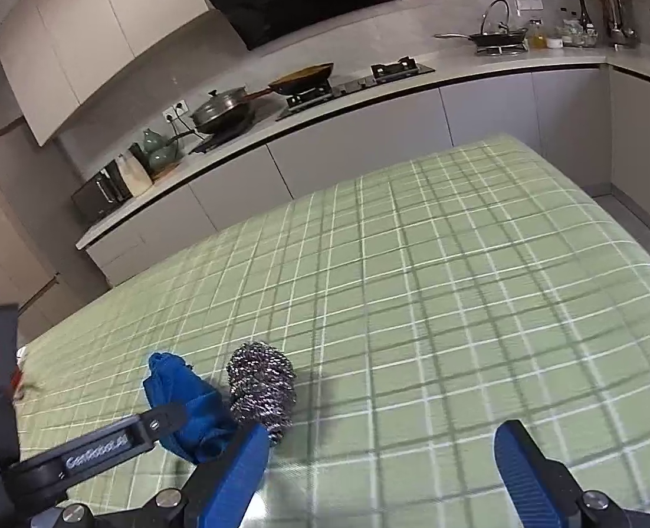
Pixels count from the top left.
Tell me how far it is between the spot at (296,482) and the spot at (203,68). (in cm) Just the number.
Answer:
215
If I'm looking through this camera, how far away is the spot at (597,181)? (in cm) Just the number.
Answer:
147
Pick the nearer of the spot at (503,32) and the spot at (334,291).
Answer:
spot at (334,291)
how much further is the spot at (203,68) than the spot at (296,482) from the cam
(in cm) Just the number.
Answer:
159
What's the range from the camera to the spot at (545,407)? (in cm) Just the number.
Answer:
16
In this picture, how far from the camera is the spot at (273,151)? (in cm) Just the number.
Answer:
155
